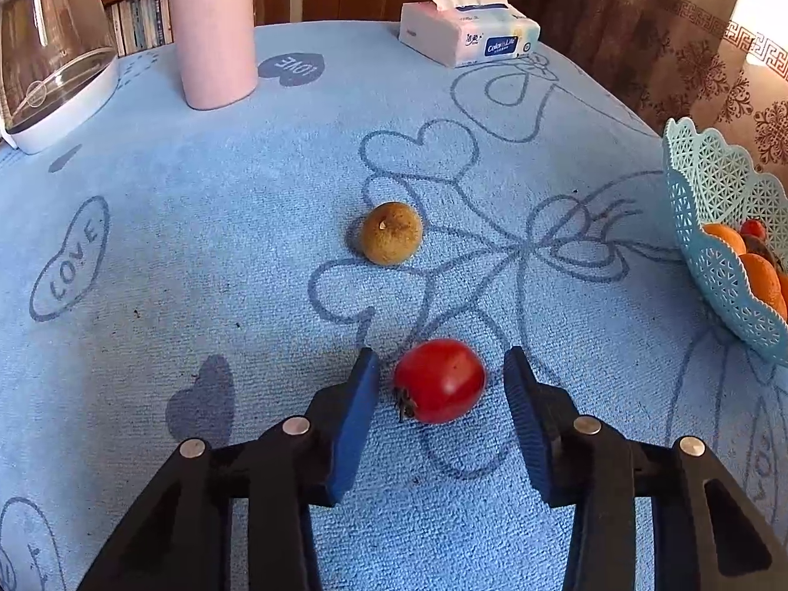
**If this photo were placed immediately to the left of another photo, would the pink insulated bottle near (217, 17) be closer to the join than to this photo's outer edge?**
no

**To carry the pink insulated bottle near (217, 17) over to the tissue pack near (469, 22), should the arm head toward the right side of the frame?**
yes

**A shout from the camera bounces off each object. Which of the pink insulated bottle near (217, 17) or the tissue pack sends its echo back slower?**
the tissue pack

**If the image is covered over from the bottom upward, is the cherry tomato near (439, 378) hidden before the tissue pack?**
yes

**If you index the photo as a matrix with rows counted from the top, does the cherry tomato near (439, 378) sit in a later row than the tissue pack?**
yes

